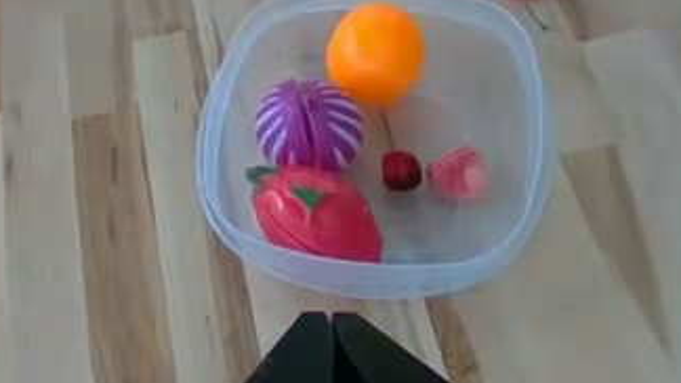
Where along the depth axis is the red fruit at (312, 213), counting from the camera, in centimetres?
About 33.1 cm
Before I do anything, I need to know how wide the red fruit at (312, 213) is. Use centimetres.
About 4.1 cm
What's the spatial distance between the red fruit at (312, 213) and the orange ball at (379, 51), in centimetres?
About 9.7 cm
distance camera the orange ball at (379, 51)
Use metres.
About 0.359 m
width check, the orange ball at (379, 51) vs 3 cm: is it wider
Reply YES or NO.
YES
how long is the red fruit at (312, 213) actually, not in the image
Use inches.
About 2.5 in
